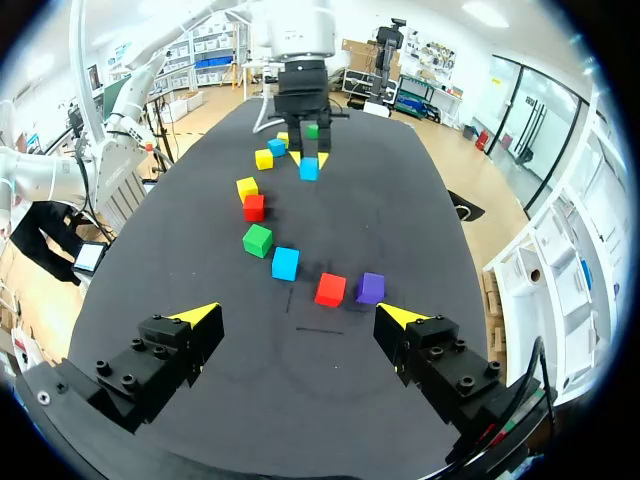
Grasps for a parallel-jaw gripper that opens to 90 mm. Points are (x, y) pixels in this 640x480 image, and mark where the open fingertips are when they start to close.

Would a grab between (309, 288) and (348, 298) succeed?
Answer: Yes

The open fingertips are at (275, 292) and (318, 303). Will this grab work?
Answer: No

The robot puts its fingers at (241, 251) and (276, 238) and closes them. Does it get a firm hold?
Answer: Yes

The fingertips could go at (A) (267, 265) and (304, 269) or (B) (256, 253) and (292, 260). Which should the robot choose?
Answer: A

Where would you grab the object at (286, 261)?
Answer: [[267, 264], [305, 271]]

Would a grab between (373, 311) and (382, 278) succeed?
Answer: Yes

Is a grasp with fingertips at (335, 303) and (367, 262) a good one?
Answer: No

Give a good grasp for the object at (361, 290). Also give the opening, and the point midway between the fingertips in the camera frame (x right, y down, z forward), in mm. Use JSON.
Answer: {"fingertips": [[349, 289], [385, 292]], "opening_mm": 51, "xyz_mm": [79, 76, 261]}

